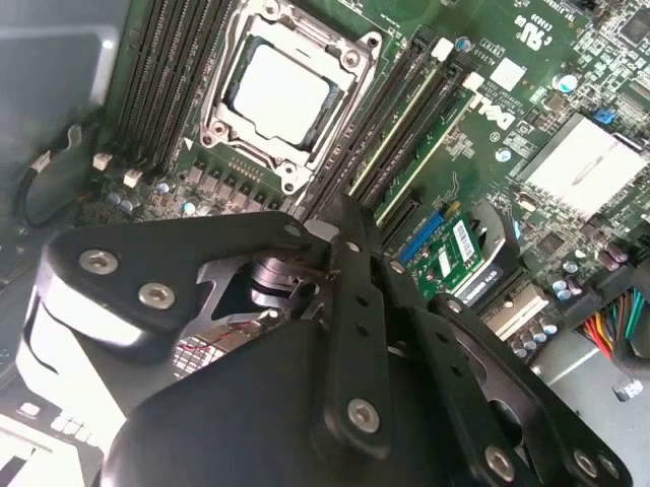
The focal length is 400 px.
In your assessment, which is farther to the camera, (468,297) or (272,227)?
(468,297)

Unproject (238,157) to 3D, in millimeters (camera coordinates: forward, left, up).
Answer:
(243, 52, 50)

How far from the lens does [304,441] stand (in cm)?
6.4

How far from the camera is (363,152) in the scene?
22.9 cm

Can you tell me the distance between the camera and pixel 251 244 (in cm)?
10.4

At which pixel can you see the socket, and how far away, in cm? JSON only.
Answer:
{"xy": [279, 96], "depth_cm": 21.5}

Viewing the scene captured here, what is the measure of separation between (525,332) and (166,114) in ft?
0.895

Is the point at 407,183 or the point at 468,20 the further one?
the point at 407,183

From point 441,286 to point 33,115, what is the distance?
0.215 metres

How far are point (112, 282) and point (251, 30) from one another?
17.3cm

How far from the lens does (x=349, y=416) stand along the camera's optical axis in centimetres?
6.4

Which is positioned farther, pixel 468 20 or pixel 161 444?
pixel 468 20

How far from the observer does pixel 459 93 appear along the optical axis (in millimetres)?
195

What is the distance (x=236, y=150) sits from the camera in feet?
0.791

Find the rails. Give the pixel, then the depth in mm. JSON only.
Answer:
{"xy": [406, 137], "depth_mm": 220}

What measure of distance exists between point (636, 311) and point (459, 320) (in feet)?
0.559

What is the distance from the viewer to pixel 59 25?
0.574 ft

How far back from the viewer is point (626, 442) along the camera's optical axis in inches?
8.07

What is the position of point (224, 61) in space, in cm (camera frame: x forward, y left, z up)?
(21.4, 5.3, 9.6)
